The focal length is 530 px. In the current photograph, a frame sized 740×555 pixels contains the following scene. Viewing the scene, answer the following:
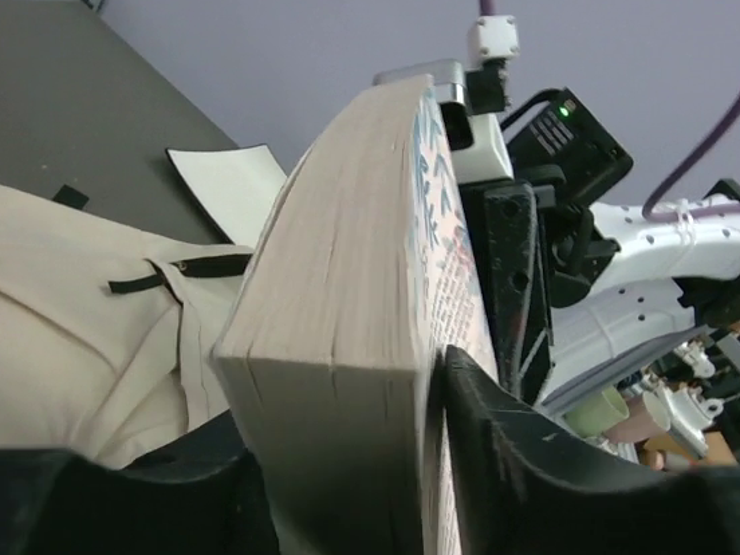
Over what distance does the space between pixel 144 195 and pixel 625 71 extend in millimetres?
638

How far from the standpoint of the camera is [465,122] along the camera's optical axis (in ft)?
0.78

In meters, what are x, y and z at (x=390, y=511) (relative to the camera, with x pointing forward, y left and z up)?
(0.085, -0.003, -0.039)

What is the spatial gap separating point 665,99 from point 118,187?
704 millimetres

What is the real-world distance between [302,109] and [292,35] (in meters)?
0.10

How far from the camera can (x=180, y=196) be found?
0.64m

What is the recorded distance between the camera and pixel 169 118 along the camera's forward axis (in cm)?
73.3

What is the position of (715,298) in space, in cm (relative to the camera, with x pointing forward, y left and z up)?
(49.0, -33.0, -2.0)

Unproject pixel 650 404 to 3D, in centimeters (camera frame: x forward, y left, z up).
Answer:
(101.9, -56.0, -25.2)

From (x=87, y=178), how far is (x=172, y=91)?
0.942ft

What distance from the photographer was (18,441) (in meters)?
0.29

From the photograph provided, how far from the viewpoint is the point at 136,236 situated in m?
0.51

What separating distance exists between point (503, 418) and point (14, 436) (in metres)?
0.31

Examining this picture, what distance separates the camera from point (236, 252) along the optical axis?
567mm

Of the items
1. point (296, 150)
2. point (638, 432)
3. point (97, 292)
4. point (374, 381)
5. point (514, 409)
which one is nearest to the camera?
point (374, 381)

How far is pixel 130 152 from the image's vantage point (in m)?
0.63

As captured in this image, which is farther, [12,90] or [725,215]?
[12,90]

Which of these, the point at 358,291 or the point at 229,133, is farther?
the point at 229,133

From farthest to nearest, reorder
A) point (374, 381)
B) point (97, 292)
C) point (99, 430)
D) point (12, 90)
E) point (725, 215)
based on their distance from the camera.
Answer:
point (12, 90)
point (725, 215)
point (97, 292)
point (99, 430)
point (374, 381)

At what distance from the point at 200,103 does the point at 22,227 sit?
0.51 m

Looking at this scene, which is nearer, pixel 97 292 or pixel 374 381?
pixel 374 381

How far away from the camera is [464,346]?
6.14 inches

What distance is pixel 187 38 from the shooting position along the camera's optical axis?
82.1cm
